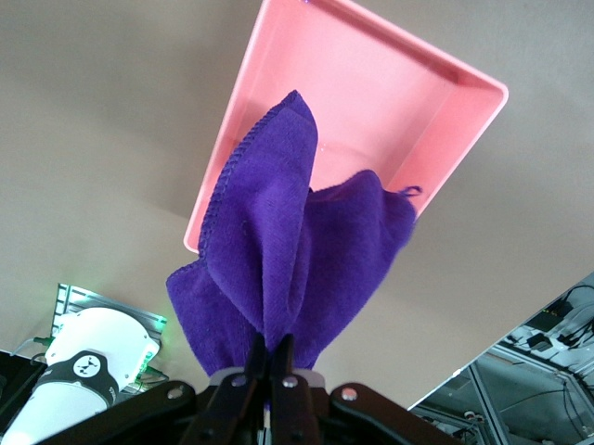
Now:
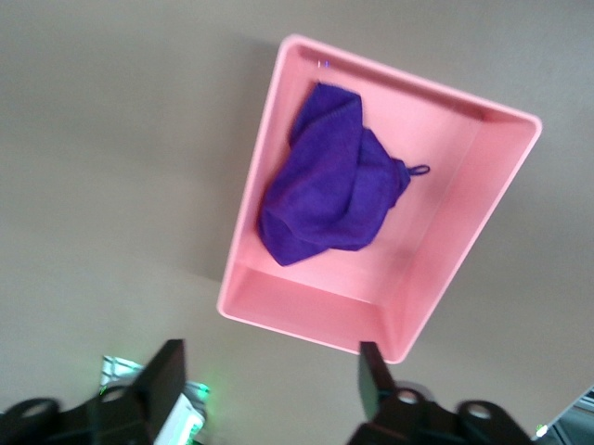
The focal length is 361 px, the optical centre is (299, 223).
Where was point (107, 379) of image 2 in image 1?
[62, 307]
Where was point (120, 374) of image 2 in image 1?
[74, 301]
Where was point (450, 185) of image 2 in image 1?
[417, 144]
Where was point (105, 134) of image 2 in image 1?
[67, 48]
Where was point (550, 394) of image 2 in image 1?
[474, 338]
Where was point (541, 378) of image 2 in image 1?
[469, 325]
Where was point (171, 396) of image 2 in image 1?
on the gripper
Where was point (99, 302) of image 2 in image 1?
[56, 229]
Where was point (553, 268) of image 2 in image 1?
[495, 230]
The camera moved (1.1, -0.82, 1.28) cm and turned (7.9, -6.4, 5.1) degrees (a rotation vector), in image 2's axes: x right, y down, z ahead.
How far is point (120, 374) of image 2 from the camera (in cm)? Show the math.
In image 1: (74, 301)
Lens distortion: small
With the camera's turn undone = (74, 301) rotated by (-7.9, 6.4, -5.1) degrees = (128, 367)
Parallax in x = 128 − 120 = 8 px, too small to triangulate
Estimated depth ≈ 65.5 cm
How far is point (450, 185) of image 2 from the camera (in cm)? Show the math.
In image 1: (417, 144)
Lens distortion: small
With the camera's turn undone = (417, 144) rotated by (-7.9, 6.4, -5.1) degrees = (455, 181)
Parallax in x = 455 − 450 = 5 px, too small to triangulate
Estimated depth ≈ 45.1 cm
